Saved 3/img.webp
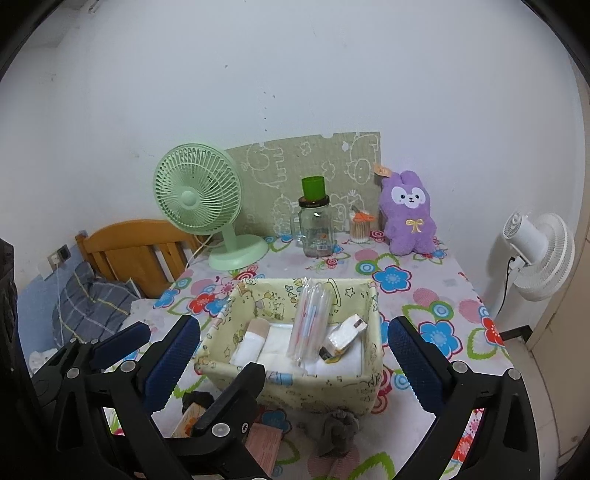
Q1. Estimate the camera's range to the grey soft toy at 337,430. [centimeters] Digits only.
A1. 16.2

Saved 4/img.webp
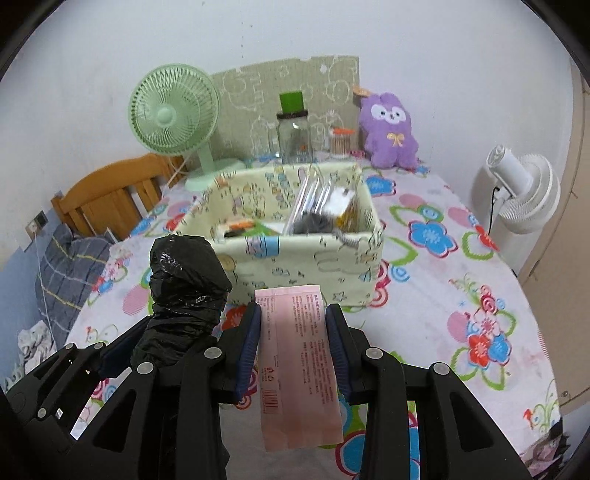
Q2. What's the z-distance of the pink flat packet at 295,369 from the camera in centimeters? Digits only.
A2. 10.6

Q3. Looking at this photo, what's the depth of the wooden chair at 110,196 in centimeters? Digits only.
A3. 68.7

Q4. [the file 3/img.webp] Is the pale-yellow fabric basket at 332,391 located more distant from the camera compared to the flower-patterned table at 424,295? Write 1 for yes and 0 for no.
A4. 0

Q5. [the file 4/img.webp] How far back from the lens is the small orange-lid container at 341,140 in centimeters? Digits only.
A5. 50.4

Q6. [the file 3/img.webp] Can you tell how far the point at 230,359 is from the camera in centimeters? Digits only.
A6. 26.6

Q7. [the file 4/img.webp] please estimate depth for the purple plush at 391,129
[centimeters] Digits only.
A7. 43.5

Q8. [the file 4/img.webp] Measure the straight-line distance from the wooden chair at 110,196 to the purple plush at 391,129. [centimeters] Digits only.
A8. 100.8

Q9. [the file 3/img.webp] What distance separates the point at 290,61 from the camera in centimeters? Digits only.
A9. 43.5

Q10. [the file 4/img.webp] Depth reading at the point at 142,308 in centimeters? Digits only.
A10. 26.3

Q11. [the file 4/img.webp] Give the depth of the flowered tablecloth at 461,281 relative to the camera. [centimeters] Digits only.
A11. 22.7

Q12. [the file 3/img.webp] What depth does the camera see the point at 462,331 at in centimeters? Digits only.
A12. 27.9

